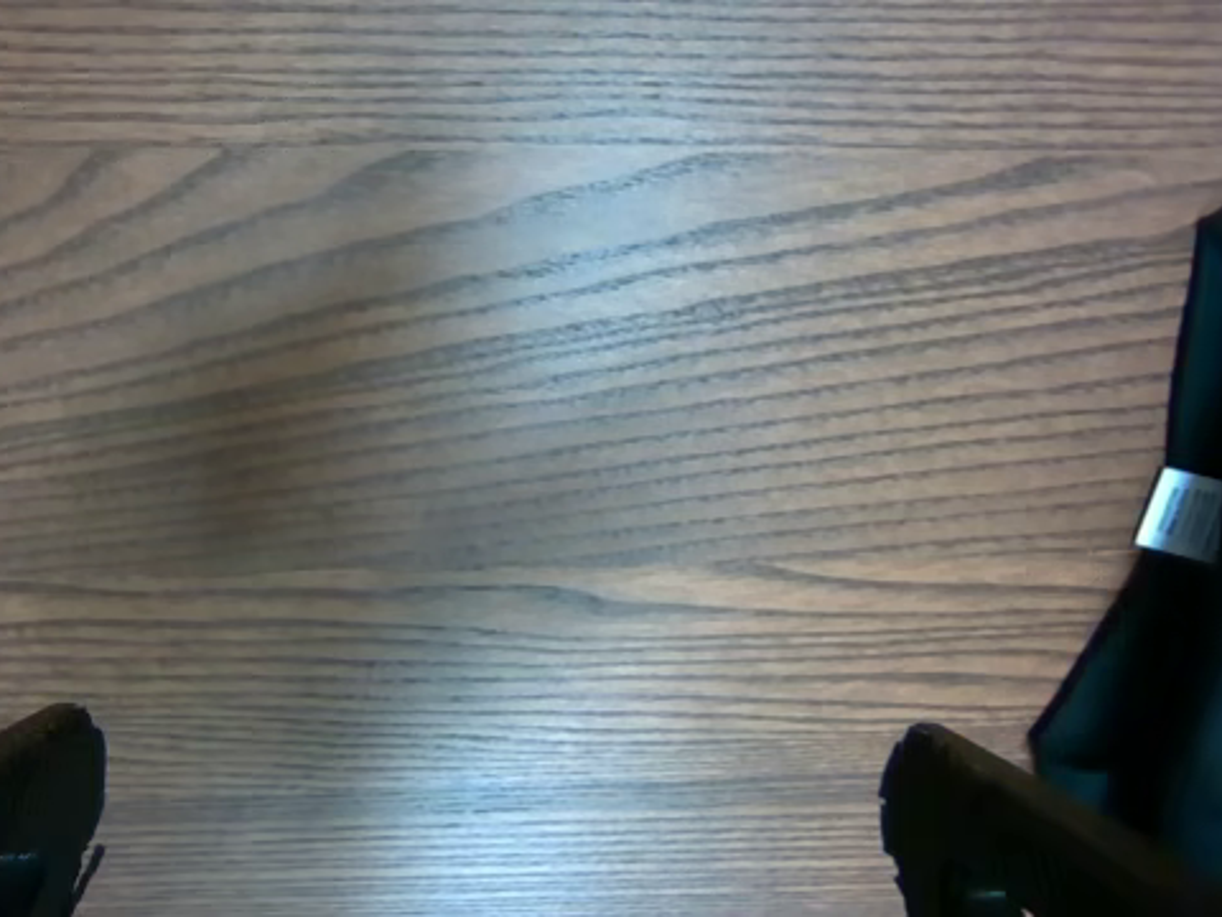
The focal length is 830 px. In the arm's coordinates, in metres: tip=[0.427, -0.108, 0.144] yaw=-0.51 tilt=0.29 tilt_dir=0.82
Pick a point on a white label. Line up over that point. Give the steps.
White label: pixel (1177, 531)
Going straight down, the gripper lands at: (460, 487)
Offset right in the image ≈ 0.226 m
Offset up in the image ≈ -0.015 m
Image right, in the arm's axes = (cos(yaw), sin(yaw)) = (cos(-0.51), sin(-0.51)) = (0.873, -0.488)
Image up, in the arm's axes = (-sin(yaw), cos(yaw)) = (0.488, 0.873)
Move = offset right × image right + offset up × image up = 0.226 × (0.873, -0.488) + (-0.015) × (0.488, 0.873) = (0.190, -0.123) m
New position = tip + move = (0.427, -0.108) + (0.190, -0.123) = (0.617, -0.231) m
Distance to move = √(0.190² + (-0.123)²) = 0.226 m
Already lined up (within 0.02 m)? 0.226 ≥ 0.02, so no
